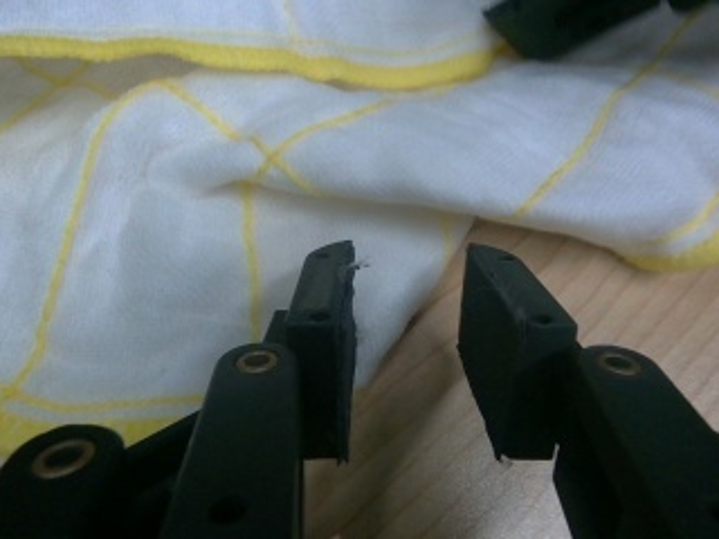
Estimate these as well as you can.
* **depth to the surface at column 628, row 288:** 12.1 centimetres
* **range the surface at column 329, row 313 to the cloth seen at column 169, row 192:** 6.0 centimetres
* **deeper of the cloth seen at column 169, row 192 and the surface at column 329, row 313:** the cloth seen at column 169, row 192
* **distance camera to the surface at column 219, row 180:** 11.0 centimetres
* **estimated depth of the surface at column 340, row 351:** 7.5 centimetres
* **distance from camera to the surface at column 365, row 508:** 9.6 centimetres
* **the surface at column 587, row 286 camera range:** 12.0 centimetres
* **distance camera to the surface at column 441, row 207:** 9.3 centimetres
